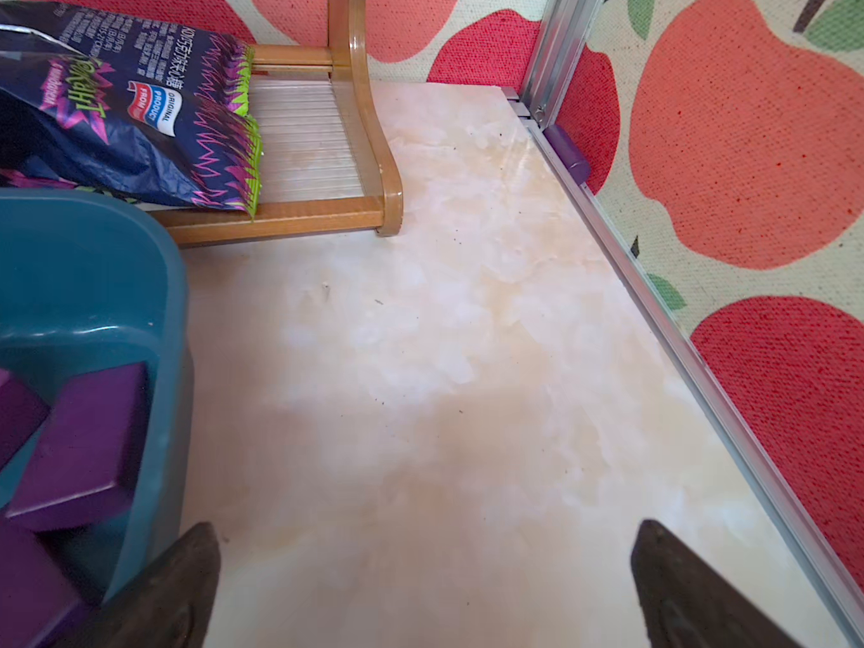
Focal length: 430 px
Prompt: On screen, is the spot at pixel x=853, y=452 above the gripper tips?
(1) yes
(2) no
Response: 1

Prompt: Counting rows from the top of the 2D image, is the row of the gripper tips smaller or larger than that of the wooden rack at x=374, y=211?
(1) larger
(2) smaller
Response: 1

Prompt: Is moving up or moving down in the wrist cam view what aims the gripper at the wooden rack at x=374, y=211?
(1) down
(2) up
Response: 2

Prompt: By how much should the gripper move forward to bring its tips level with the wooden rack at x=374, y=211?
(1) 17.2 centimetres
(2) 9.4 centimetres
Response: 1

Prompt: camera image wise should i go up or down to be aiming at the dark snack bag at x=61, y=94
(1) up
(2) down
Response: 1

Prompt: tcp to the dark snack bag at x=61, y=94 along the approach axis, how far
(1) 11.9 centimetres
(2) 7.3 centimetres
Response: 1

